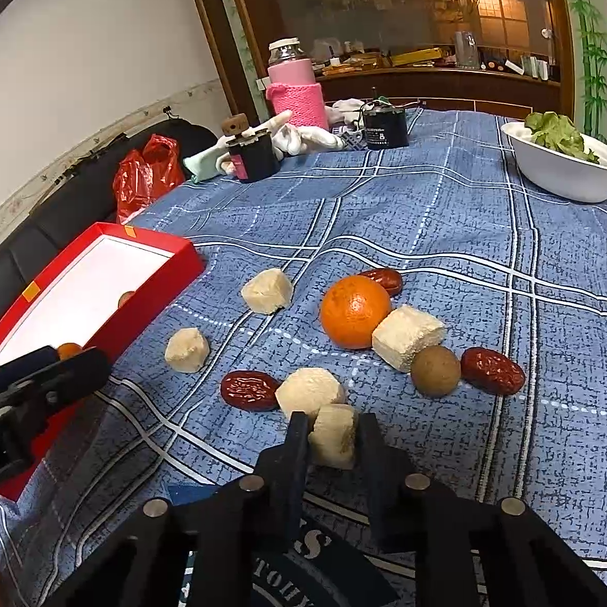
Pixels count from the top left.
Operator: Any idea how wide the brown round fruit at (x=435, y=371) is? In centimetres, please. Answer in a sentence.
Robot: A gripper closing on the brown round fruit at (x=435, y=371) needs an opening of about 2.2 cm.
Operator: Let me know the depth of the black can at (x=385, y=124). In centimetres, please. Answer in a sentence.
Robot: The distance between the lens and the black can at (x=385, y=124) is 33.3 cm.
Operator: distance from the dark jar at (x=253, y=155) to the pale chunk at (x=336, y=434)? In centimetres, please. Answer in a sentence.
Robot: The distance from the dark jar at (x=253, y=155) to the pale chunk at (x=336, y=434) is 35.6 cm.
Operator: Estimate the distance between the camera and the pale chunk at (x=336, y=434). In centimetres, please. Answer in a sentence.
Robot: Seen from the camera, the pale chunk at (x=336, y=434) lies at a depth of 11.1 cm.
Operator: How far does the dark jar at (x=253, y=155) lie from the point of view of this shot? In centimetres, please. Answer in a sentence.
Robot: The distance between the camera and the dark jar at (x=253, y=155) comes out to 33.5 cm.
